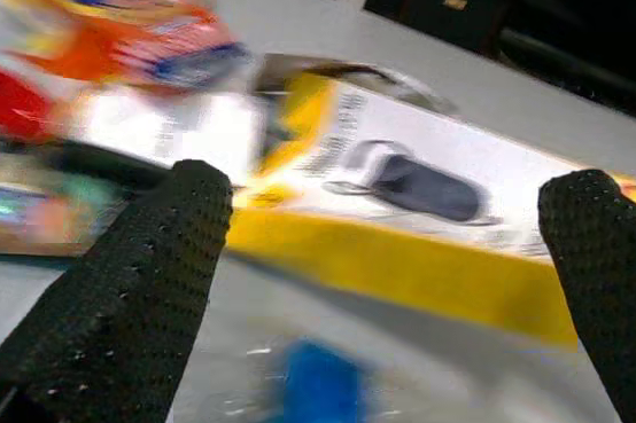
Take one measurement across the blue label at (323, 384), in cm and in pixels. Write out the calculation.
Real size: about 2.2 cm
Edges: (284, 384), (365, 384)
Size in the image = 365 - 284 = 81 px
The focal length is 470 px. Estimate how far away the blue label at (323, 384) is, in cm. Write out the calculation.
Depth = focal length * real size / size in the image = 470 * 2.2 / 81 = 12.8 cm
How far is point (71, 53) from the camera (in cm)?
21.3
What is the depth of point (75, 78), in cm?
20.7
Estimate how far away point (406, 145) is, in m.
0.235
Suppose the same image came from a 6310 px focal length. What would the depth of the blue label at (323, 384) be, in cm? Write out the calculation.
Depth = focal length * real size / size in the image = 6310 * 2.2 / 81 = 171.4 cm
